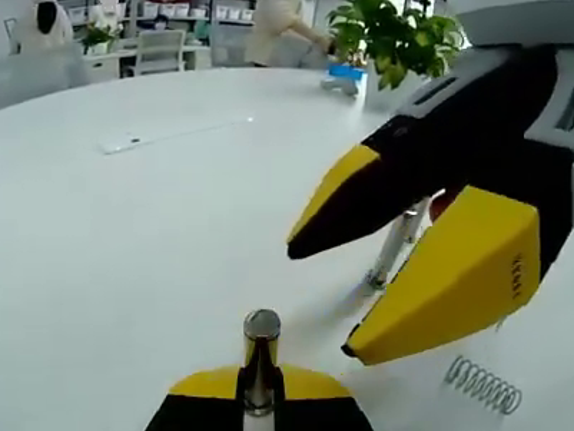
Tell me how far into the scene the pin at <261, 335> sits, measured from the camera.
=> 0.088 metres.
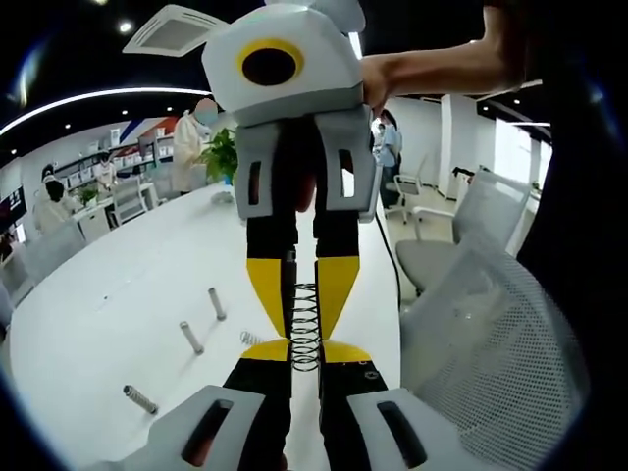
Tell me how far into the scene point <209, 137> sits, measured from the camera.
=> 1.369 metres.
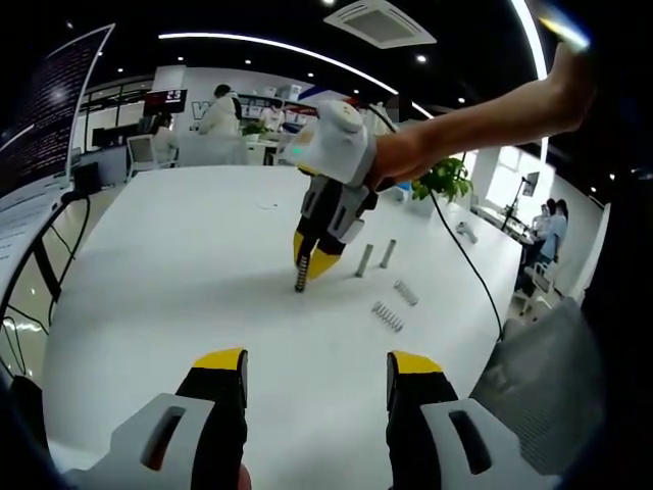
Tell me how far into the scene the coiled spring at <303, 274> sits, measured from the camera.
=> 0.286 metres.
